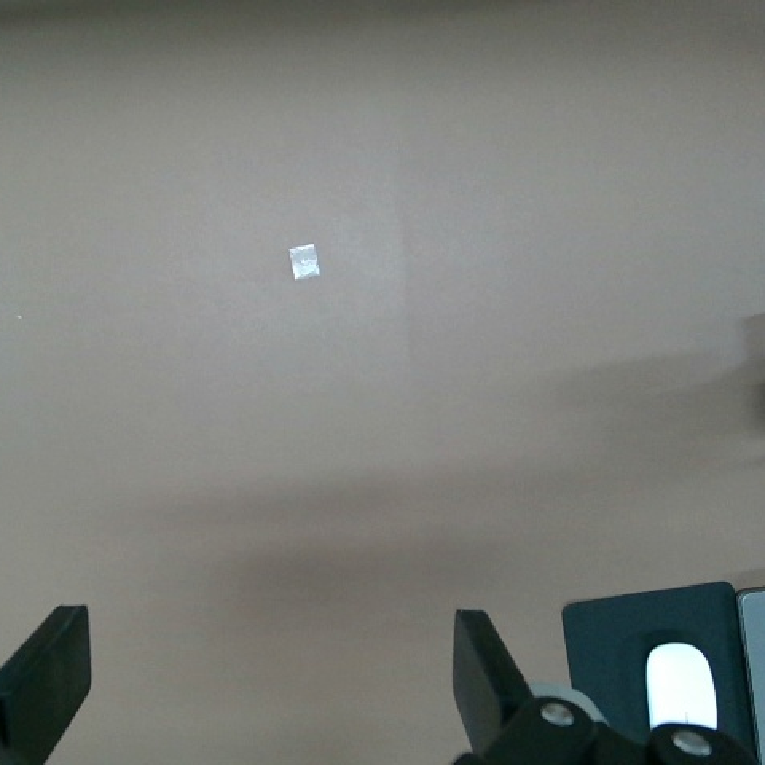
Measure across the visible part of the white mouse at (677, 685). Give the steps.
Actual span: about 5.9 cm
Opposite edges: (647, 685), (713, 685)
Span in the image = 713 - 647 = 66 px
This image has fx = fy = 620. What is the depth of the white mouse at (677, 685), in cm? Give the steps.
Depth = focal length * actual span / span in the image = 620 * 5.9 / 66 = 55.4 cm
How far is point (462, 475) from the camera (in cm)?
58.3
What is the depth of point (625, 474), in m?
0.576
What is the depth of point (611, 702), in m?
0.584
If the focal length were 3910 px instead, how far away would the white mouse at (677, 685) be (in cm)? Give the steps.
Depth = focal length * actual span / span in the image = 3910 * 5.9 / 66 = 349.5 cm
